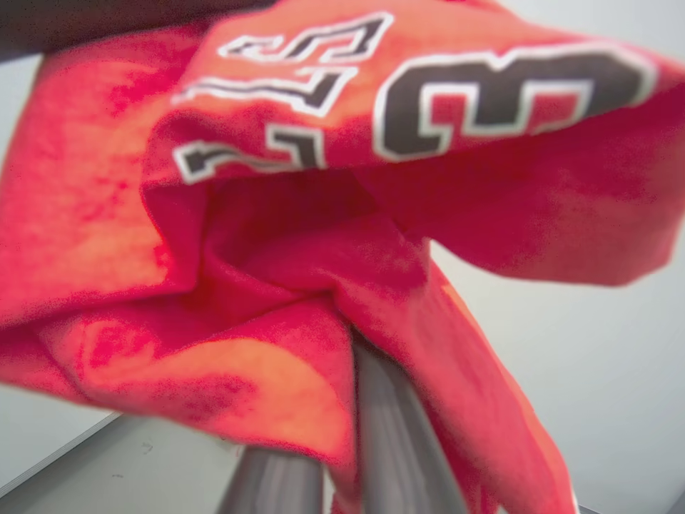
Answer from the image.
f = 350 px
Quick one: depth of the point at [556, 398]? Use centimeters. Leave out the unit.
56.4
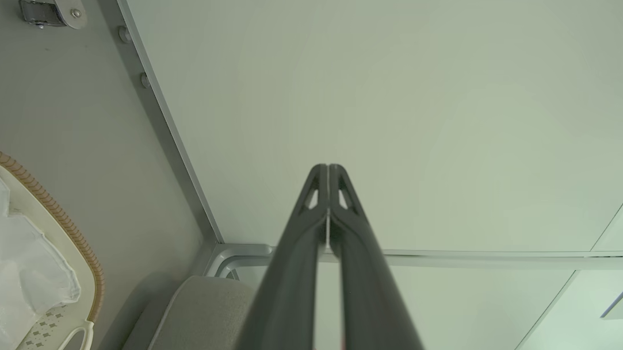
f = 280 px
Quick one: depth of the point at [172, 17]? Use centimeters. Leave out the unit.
53.1
